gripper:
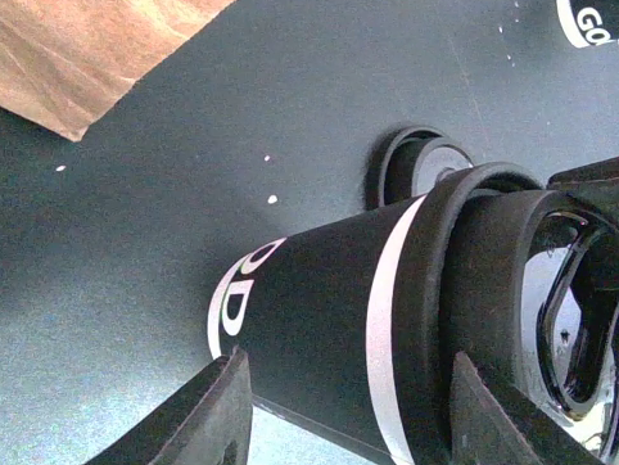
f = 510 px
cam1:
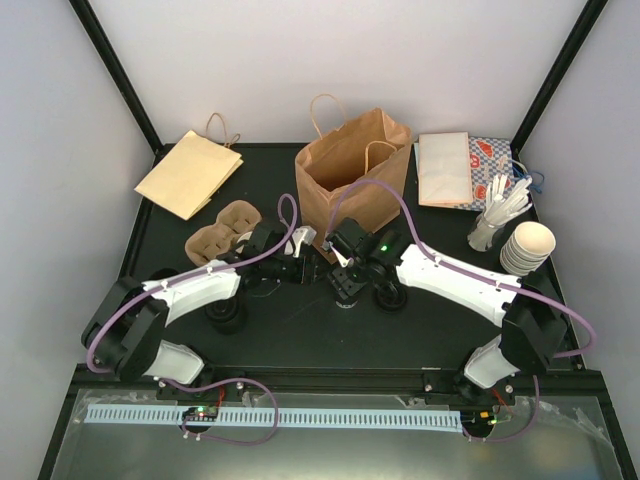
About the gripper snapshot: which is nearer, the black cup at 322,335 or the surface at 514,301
the surface at 514,301
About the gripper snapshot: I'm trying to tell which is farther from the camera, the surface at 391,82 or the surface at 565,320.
the surface at 391,82
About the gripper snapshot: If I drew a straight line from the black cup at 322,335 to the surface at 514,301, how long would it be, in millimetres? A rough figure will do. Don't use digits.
forty-nine millimetres
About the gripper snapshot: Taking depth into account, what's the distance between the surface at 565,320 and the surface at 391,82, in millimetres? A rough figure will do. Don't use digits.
one hundred eighty-four millimetres
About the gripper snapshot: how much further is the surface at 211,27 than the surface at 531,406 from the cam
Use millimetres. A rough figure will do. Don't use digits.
one hundred thirty-one millimetres
